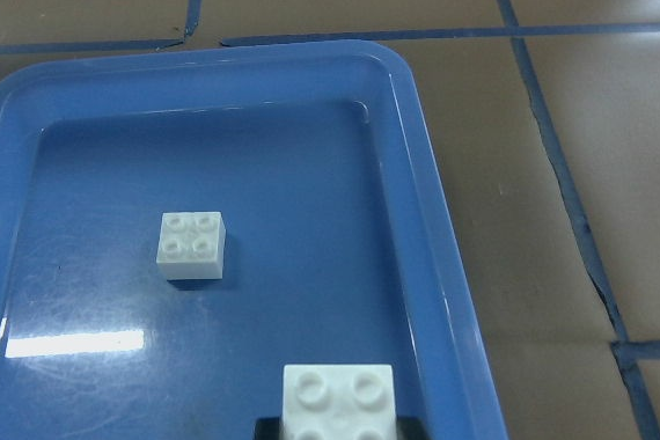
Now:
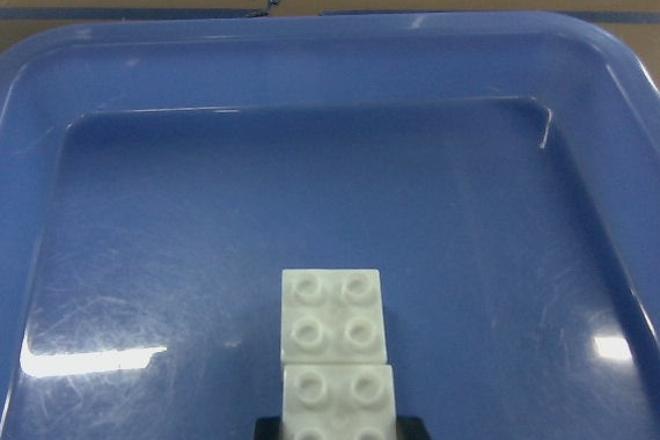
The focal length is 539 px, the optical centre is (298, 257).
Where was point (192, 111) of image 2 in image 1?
[125, 116]
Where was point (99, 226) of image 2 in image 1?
[61, 193]
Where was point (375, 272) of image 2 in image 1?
[217, 213]
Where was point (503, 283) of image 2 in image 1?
[310, 220]
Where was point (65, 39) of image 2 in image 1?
[37, 73]
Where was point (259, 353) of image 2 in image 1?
[154, 264]
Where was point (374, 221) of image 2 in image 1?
[235, 185]
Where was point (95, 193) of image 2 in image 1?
[59, 173]
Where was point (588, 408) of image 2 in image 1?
[346, 290]
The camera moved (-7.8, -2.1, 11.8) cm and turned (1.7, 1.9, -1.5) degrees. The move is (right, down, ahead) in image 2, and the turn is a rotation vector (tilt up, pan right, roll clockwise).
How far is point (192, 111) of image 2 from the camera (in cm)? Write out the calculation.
In image 1: (125, 116)
Lens distortion: small
Without the rotation = (125, 116) rotated by (-1.7, -1.9, 1.5) degrees = (110, 127)
Parallax in x = 110 − 192 = -82 px
Pixels from centre = 110 − 298 = -188 px
Depth = (focal length × move right − pixels from centre × move ahead) ÷ parallax = (539 × (-7.8) − (-188) × 11.8) ÷ (-82) = (-4204.2 − (-2218.4)) ÷ (-82) = -1985.8 ÷ (-82) = 24.2 cm
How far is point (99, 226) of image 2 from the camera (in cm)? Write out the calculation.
In image 1: (61, 193)
Lens distortion: small
Without the rotation = (61, 193) rotated by (-1.7, -1.9, 1.5) degrees = (42, 202)
Parallax in x = 42 − 99 = -57 px
Pixels from centre = 42 − 298 = -256 px
Depth = (focal length × move right − pixels from centre × move ahead) ÷ parallax = (539 × (-7.8) − (-256) × 11.8) ÷ (-57) = (-4204.2 − (-3020.8)) ÷ (-57) = -1183.4 ÷ (-57) = 20.8 cm
